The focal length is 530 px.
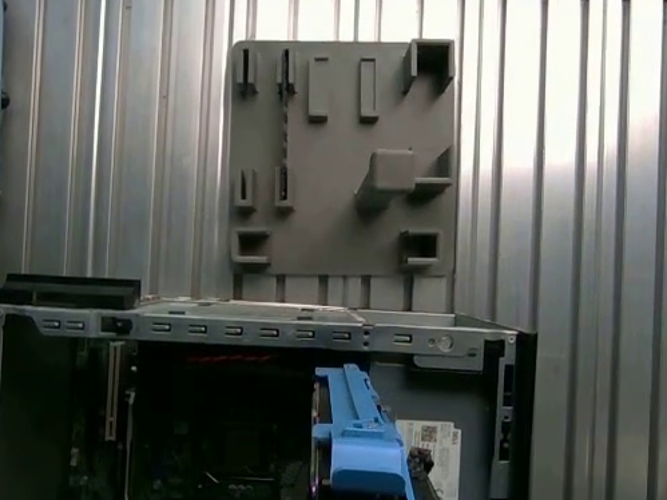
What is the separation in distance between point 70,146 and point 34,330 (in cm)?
19.9

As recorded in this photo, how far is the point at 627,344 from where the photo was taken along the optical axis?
1.636 ft

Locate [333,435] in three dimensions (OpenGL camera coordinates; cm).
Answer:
(0.0, -5.2, -14.8)

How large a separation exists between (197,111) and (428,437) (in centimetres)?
35.2

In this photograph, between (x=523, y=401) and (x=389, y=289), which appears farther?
(x=389, y=289)

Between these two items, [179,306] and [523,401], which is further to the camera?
[179,306]

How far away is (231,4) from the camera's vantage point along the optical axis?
0.504m

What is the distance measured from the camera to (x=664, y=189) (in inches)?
19.93

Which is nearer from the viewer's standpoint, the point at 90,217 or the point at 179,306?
the point at 179,306

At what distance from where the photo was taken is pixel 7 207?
487mm

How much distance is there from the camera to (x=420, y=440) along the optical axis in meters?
0.332

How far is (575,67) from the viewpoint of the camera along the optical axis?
1.672 ft

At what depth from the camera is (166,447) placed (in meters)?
0.464

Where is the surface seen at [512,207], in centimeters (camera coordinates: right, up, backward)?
(16.8, 3.9, -50.1)

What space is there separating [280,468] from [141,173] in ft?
0.984

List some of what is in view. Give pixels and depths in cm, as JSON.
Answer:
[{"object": "blue carrier", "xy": [362, 471], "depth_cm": 12.4}]

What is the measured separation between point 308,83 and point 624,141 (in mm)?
304

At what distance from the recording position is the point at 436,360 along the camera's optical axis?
1.066ft
